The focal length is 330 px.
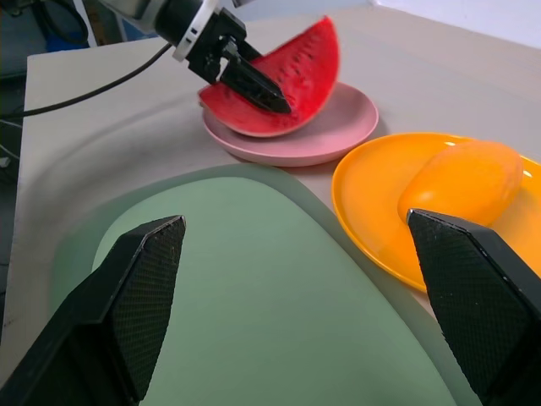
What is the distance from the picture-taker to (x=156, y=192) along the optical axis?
302 millimetres

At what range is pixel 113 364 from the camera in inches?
2.38

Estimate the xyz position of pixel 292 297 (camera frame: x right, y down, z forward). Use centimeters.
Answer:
(1.7, 6.2, 21.8)

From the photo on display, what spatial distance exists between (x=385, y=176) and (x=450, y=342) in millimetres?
233

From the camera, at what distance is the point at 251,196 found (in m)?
0.293

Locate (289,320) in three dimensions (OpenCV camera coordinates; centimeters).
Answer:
(1.5, 7.3, 20.6)

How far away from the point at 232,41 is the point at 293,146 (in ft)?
0.376

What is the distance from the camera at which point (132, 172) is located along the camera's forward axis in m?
0.326

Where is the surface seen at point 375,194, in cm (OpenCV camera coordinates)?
(9.2, -0.7, 28.0)

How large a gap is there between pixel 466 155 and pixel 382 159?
0.080 metres

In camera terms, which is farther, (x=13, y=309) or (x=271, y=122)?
(x=271, y=122)

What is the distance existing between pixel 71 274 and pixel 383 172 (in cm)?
26.4

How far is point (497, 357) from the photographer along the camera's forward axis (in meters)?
0.064

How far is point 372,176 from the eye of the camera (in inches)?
11.55

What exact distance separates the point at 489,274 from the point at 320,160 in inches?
9.66

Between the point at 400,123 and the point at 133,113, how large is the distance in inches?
12.66

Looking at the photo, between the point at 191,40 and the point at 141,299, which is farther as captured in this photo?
the point at 191,40

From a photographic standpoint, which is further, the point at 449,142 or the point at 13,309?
the point at 449,142

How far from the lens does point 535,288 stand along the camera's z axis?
60mm

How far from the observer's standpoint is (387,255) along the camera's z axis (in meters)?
0.233

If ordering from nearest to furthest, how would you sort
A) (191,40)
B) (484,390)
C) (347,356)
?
(484,390) < (347,356) < (191,40)

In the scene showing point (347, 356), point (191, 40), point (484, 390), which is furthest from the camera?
point (191, 40)

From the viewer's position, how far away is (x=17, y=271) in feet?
0.796
